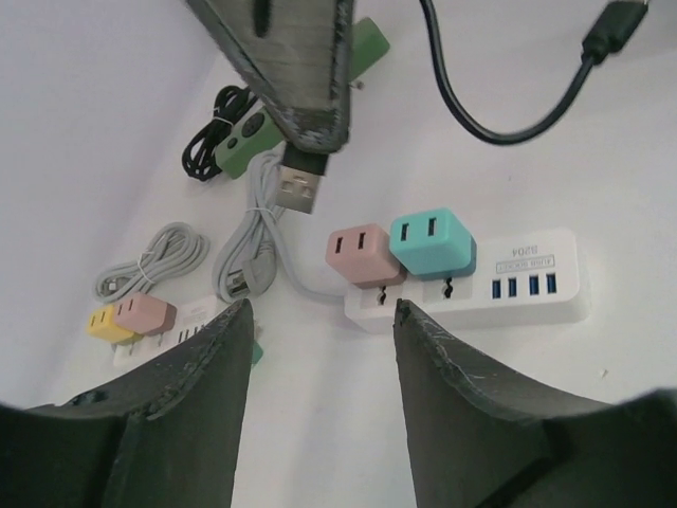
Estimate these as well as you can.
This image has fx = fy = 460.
<question>If the white power strip at pixel [529, 265] were slid sideways to the nearer side edge of the photo, which edge would it reach, right or left?</question>
<answer>right</answer>
<question>Does a tool sliding straight from the white power strip at pixel [529, 265] to the pink adapter at pixel [361, 258] move toward the image's right edge?</question>
<answer>no</answer>
<question>Would at least one of these be false in the camera view: 'the teal adapter at pixel [433, 242] is right of the gripper', 'the gripper is left of the teal adapter at pixel [433, 242]'?</question>
<answer>no</answer>
